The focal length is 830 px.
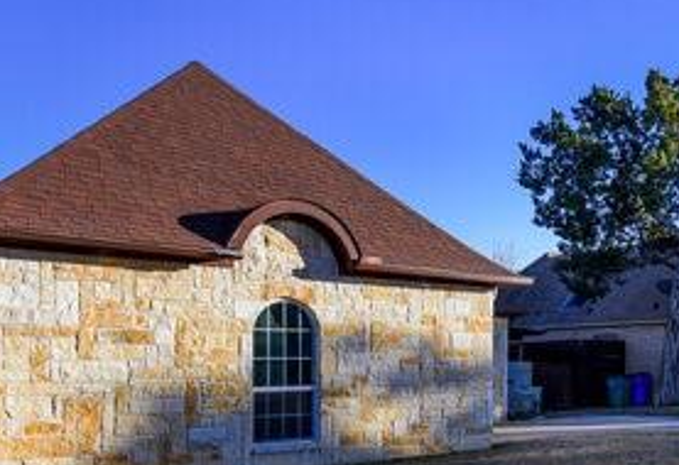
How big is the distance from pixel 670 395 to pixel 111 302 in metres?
19.2

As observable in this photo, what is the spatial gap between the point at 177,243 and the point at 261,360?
203 centimetres

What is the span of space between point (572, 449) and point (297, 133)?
6776mm

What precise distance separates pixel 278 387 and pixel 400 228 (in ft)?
11.1

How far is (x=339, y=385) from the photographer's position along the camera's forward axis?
1179 cm

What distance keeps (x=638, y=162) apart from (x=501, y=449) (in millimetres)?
12750

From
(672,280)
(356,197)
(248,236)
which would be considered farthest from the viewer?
(672,280)

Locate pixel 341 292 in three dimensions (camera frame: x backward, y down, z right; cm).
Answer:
(-1188, 87, 6)

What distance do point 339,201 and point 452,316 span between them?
8.36 ft

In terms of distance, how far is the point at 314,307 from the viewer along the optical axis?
1159 cm

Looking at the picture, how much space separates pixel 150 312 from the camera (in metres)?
10.4

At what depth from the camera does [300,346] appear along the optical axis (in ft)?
38.1

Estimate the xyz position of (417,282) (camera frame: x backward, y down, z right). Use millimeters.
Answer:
(-12731, 782, 1221)

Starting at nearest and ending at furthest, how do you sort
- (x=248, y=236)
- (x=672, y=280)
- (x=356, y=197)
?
(x=248, y=236), (x=356, y=197), (x=672, y=280)

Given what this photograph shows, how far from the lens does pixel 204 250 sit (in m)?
10.5

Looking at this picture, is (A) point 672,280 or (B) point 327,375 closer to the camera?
(B) point 327,375

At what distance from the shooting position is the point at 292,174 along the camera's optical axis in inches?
508

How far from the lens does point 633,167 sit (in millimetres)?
23138

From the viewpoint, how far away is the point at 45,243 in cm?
973

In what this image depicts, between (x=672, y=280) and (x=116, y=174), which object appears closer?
(x=116, y=174)

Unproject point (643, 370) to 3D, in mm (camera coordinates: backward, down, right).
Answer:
(-27058, 4726, 10430)

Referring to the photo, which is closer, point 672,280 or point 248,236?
point 248,236

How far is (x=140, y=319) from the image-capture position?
10.4m
